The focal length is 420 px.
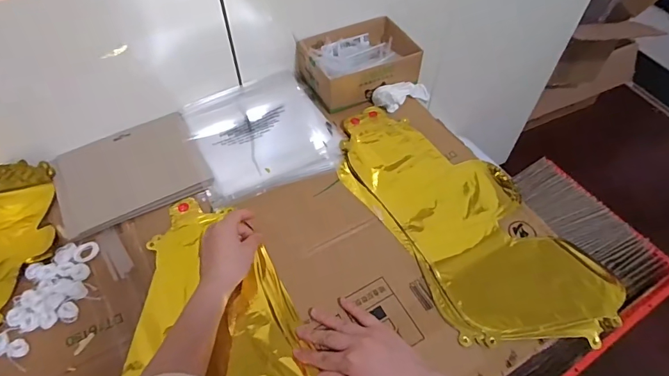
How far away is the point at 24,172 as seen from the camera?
2.024 feet

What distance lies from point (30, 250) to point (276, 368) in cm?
36.3

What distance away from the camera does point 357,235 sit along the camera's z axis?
1.887 ft

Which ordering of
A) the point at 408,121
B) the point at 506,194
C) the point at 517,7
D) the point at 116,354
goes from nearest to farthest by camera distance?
the point at 116,354
the point at 506,194
the point at 408,121
the point at 517,7

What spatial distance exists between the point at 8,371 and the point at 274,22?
58.9cm

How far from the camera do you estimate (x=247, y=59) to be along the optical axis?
708 millimetres

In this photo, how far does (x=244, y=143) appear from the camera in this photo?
65.8cm

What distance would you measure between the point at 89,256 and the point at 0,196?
19.5cm

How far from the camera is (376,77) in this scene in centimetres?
68.4

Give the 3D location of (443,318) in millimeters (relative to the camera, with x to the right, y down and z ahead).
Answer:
(134, 161, 509)

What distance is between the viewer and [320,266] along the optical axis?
21.57 inches

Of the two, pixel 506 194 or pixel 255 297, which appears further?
pixel 506 194

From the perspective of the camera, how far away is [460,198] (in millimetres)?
599

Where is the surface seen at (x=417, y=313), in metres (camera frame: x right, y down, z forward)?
(0.102, 0.155, 0.511)

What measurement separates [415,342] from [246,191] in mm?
309

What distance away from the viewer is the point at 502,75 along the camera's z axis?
1.344 meters

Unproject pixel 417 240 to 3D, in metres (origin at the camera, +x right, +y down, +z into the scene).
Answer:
(0.113, 0.072, 0.564)

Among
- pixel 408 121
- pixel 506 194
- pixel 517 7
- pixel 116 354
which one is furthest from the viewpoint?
pixel 517 7

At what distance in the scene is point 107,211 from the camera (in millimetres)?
590

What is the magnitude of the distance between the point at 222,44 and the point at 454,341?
21.79 inches

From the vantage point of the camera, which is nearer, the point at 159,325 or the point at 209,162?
the point at 159,325

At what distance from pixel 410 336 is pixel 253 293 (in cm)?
19.9

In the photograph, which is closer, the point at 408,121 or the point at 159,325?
the point at 159,325
